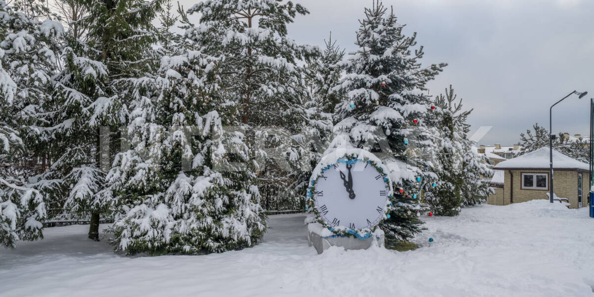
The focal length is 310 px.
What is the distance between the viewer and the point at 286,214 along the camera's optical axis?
1733 cm

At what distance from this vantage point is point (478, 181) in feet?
60.7

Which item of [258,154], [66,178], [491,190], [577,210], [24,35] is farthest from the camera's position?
[491,190]

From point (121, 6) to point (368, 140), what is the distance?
7247 mm

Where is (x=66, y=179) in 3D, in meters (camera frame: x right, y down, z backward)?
(-5.91, 0.80, -7.89)

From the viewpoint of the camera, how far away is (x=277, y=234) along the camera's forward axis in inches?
373

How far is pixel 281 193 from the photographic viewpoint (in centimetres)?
1266

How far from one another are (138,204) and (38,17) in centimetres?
823

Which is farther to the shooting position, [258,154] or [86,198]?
[258,154]

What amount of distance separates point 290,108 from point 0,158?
8476 millimetres

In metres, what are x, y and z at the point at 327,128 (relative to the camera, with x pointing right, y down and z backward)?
(1.18, -0.77, -11.80)

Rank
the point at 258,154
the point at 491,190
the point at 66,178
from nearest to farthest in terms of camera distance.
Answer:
the point at 66,178 < the point at 258,154 < the point at 491,190

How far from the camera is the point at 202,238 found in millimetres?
6422

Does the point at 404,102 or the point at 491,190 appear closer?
the point at 404,102

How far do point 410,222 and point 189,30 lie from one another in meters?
9.46

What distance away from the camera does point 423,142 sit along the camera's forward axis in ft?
26.5

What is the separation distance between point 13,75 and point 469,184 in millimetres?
20279

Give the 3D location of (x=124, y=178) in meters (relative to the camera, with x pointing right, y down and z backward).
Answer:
(-3.73, 0.65, -6.69)

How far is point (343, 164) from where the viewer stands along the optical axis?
667 cm

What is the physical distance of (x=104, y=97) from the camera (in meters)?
7.88

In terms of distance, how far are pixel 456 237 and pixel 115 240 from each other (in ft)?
26.9

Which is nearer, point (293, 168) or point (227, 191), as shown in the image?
point (227, 191)

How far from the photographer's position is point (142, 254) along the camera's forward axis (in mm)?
6695
